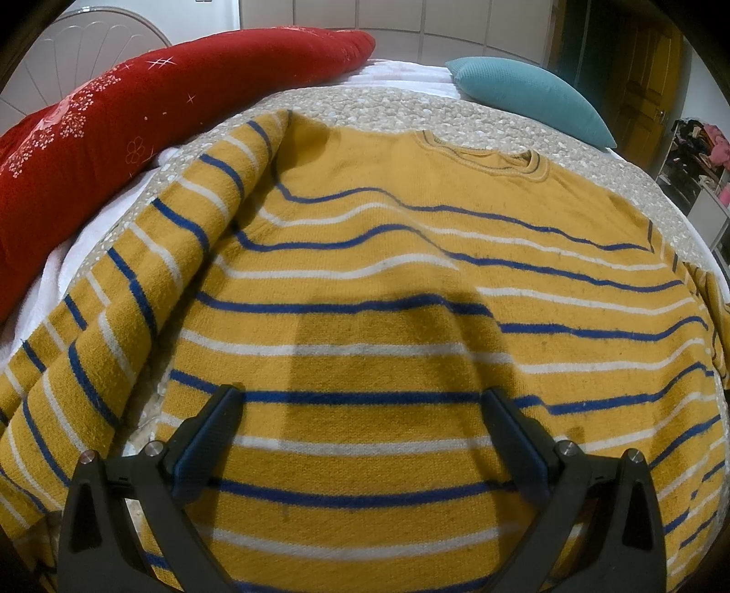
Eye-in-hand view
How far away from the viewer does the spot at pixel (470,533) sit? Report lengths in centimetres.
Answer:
Looks like 6.9 cm.
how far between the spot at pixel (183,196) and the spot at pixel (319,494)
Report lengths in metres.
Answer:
Looks like 0.160 m.
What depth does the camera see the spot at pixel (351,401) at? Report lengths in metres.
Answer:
Around 0.099 m.
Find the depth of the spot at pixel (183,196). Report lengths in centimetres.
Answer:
Roughly 12.7 cm from the viewpoint.
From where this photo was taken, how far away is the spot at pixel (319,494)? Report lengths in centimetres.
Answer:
Estimated at 8.0 cm.
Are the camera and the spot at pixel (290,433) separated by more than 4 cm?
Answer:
yes
